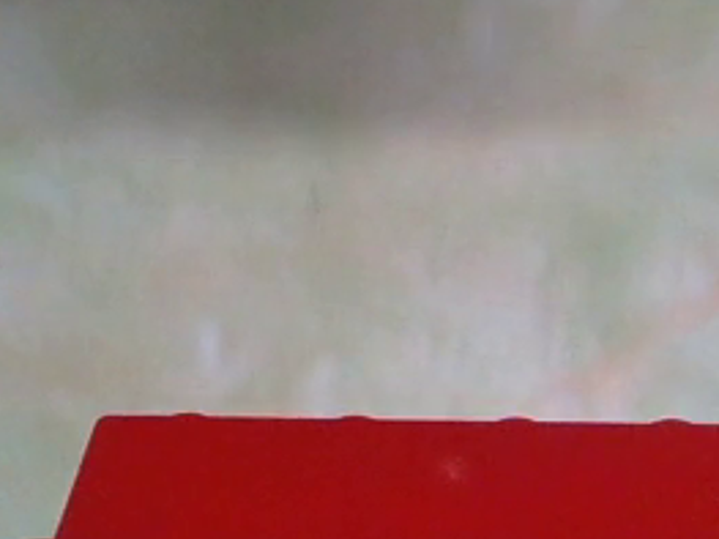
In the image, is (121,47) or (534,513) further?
(121,47)

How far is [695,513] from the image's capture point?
3.50 inches

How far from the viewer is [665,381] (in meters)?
0.184

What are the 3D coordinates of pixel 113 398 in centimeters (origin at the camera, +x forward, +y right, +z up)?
(18.1, -4.0, -2.1)

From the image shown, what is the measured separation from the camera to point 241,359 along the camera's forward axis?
0.590 ft

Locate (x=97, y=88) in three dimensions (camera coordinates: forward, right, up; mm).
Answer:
(167, -40, 28)

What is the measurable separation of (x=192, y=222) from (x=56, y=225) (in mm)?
21

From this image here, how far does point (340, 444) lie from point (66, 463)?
9.9 cm

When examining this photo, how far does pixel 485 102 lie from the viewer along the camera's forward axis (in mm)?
169

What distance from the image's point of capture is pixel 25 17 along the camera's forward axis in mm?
163

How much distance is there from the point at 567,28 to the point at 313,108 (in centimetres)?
4.2

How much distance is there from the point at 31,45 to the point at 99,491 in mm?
94

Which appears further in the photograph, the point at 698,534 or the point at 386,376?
the point at 386,376

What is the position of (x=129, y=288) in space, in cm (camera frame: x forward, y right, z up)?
(17.6, -3.7, -0.3)

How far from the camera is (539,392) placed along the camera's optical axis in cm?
18.3

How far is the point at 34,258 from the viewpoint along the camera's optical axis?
17.4 cm

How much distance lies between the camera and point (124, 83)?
167mm

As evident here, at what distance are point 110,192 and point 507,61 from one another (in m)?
0.066

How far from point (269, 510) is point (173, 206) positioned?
3.57 inches

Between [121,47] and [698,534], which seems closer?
[698,534]

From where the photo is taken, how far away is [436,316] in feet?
0.587
